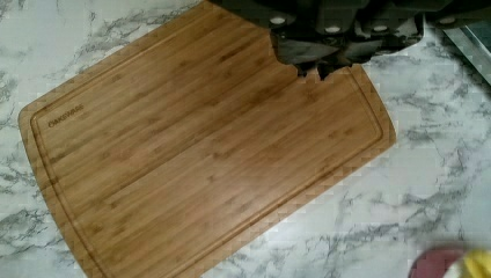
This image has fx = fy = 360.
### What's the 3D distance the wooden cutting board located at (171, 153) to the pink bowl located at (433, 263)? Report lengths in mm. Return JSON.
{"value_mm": 328}

